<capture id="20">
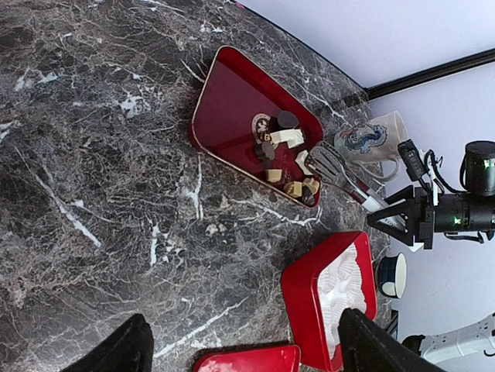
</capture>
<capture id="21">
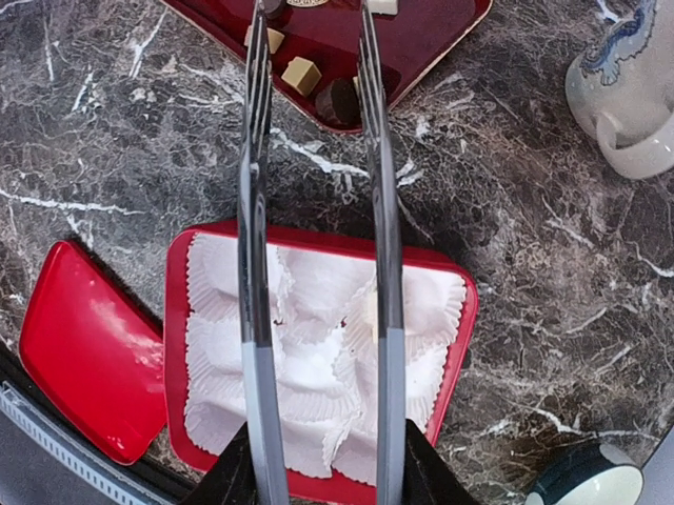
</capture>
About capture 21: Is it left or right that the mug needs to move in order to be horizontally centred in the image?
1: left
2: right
1
